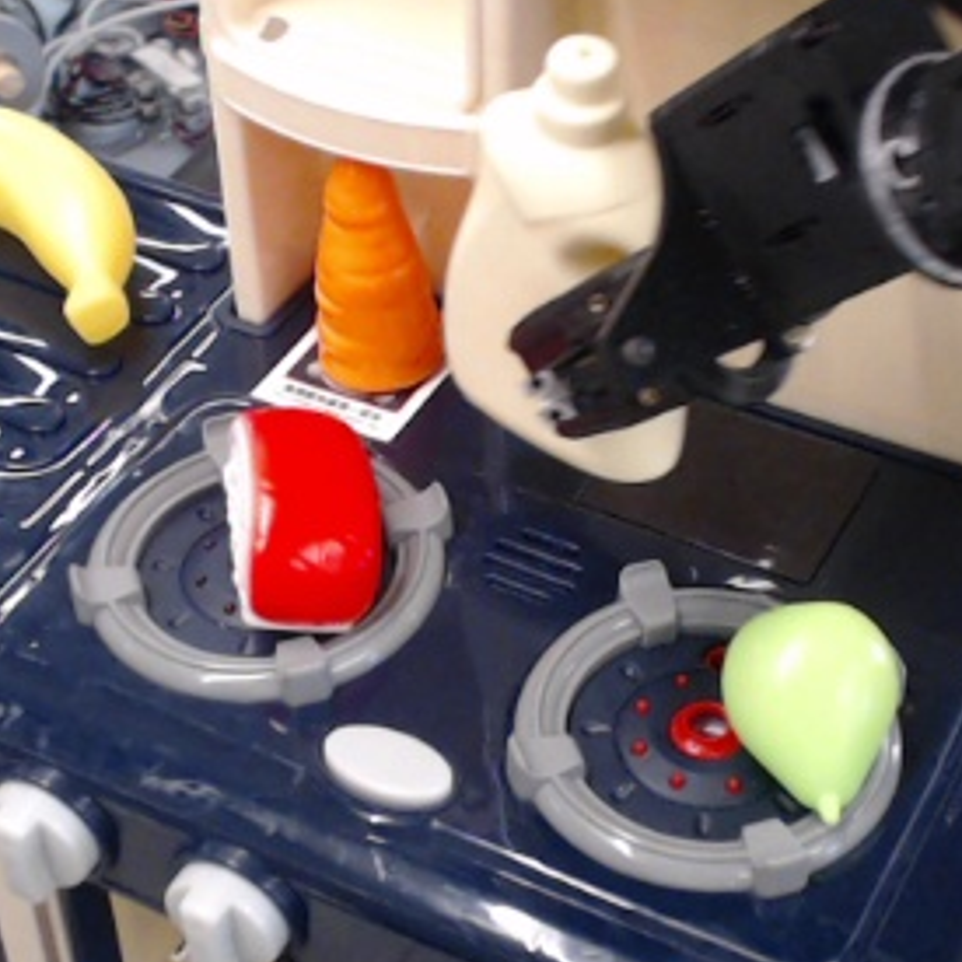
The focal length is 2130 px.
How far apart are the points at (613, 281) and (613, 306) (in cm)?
0.5
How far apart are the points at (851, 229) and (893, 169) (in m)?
0.02
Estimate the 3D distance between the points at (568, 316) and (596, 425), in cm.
2.5
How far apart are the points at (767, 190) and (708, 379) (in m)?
0.04
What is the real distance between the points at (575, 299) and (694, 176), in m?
0.03
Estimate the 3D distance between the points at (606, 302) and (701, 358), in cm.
2.5
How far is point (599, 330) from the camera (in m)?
0.40
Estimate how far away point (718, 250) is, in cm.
38.9
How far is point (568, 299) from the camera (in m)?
0.41
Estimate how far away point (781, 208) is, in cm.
37.7
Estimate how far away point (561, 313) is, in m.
0.41
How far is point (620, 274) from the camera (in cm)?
39.5
